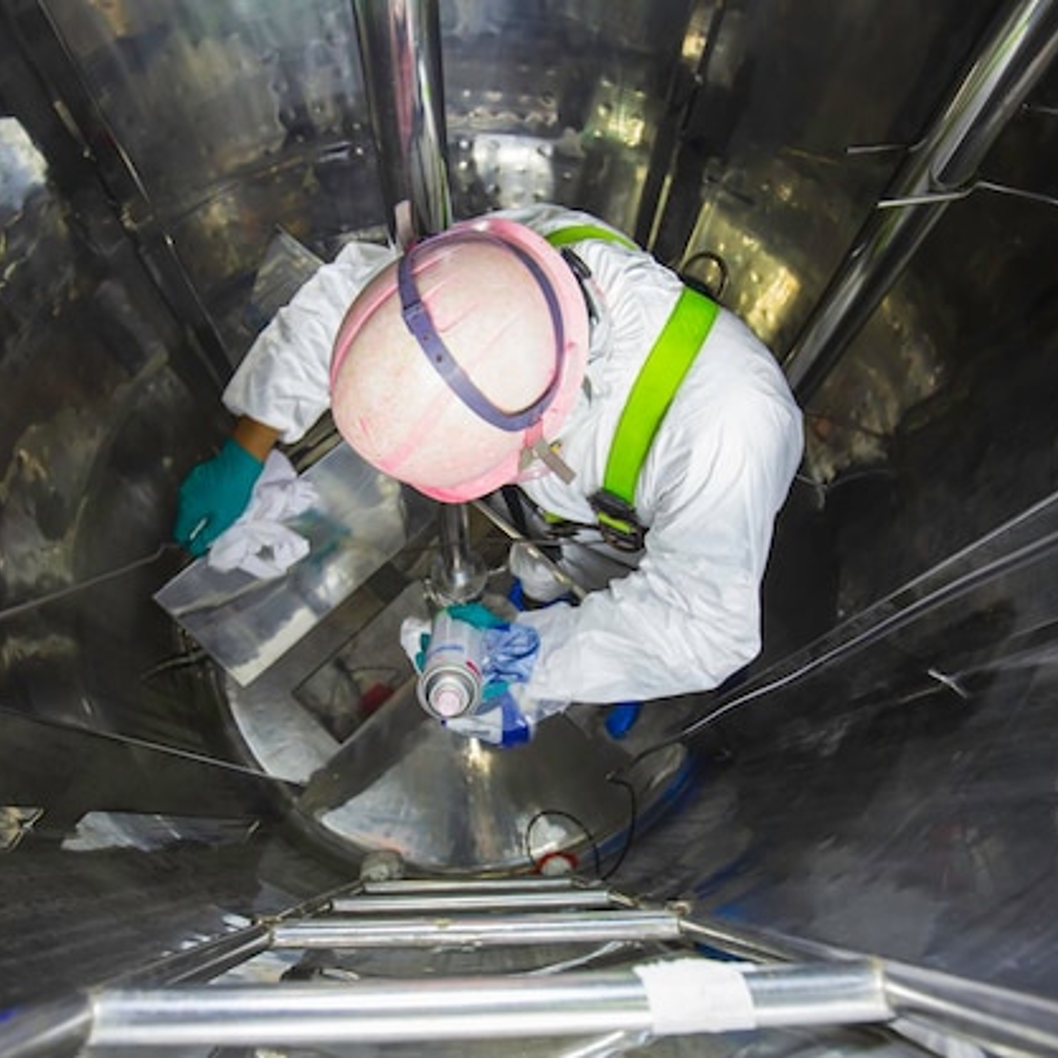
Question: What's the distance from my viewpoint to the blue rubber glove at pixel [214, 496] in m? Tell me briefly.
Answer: 1.51 metres.

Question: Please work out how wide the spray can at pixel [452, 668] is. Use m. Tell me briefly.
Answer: Somewhere near 0.07 metres.

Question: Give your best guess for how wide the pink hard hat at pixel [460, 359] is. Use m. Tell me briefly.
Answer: Probably around 0.23 metres.

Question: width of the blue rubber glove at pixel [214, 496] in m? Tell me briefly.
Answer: Maybe 0.09 metres.

